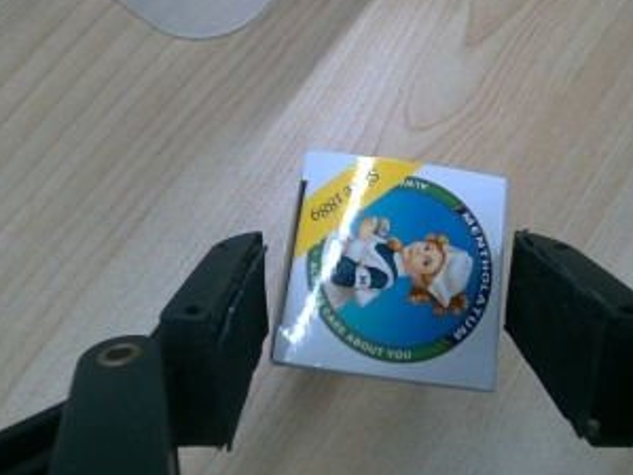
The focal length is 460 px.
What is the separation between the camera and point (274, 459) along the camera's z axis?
14.1cm

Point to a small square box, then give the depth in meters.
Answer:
[394,276], 0.098 meters

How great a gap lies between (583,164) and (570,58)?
4.3 cm

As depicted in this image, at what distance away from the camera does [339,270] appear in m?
0.098

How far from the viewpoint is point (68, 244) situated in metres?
0.156

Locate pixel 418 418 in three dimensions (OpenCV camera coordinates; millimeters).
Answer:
(32, 57, 143)

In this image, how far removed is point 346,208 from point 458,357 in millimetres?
40

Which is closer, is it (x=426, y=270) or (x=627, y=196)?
(x=426, y=270)

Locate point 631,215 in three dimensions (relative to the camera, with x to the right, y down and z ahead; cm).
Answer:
(11.2, -0.8, 15.7)

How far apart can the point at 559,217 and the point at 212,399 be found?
13.7 cm

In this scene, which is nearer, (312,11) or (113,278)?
(113,278)

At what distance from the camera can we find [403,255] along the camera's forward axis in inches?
3.62

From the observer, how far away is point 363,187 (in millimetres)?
85

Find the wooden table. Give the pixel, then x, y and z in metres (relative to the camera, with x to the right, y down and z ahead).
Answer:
[579,102], at (0.099, -0.050, 0.167)

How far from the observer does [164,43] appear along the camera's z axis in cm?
17.2

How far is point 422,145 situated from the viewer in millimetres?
163

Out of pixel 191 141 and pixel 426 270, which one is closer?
pixel 426 270

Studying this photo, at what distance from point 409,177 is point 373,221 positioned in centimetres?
1.1

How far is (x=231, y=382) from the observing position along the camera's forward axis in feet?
0.254
